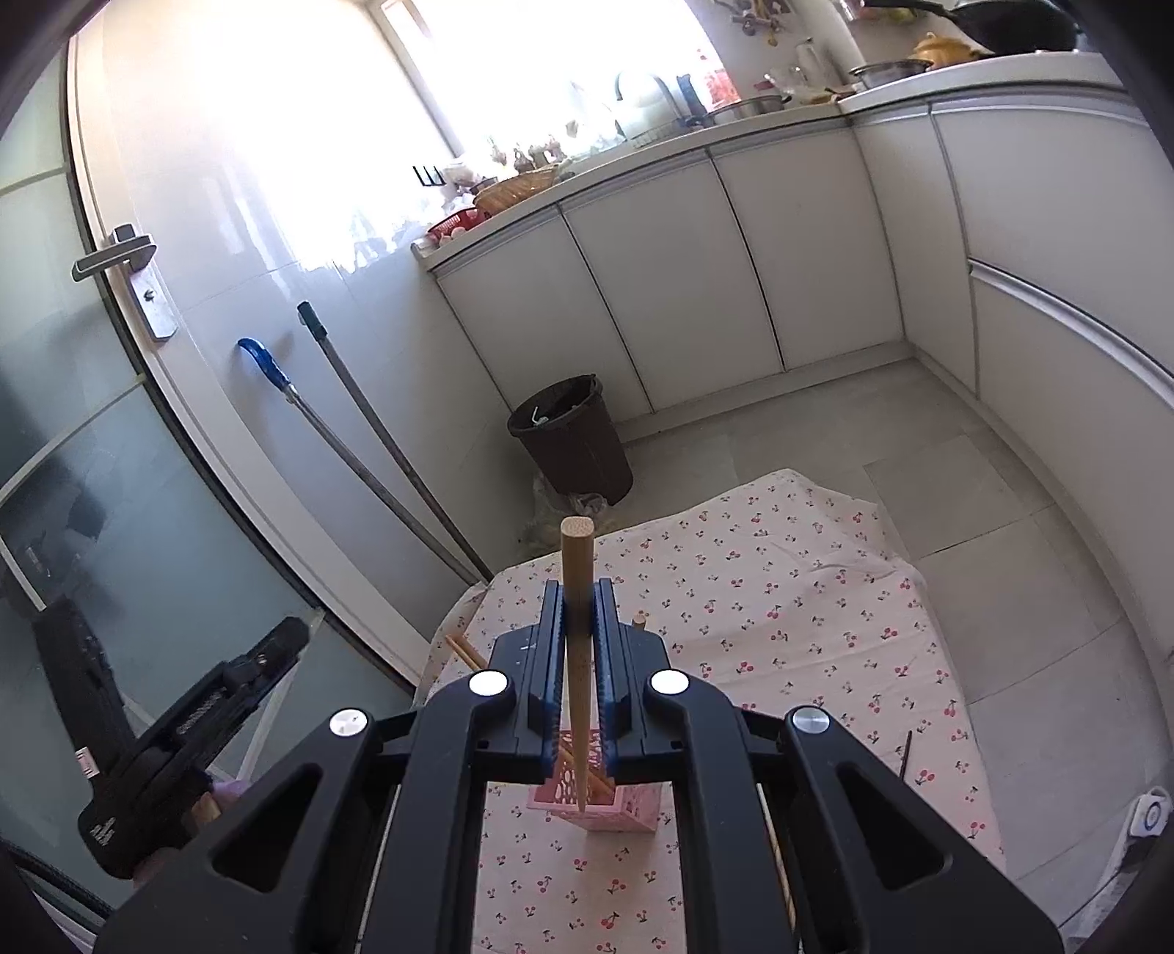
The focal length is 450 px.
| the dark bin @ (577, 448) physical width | 21.4 centimetres |
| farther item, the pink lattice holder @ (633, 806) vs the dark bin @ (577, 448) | the dark bin |
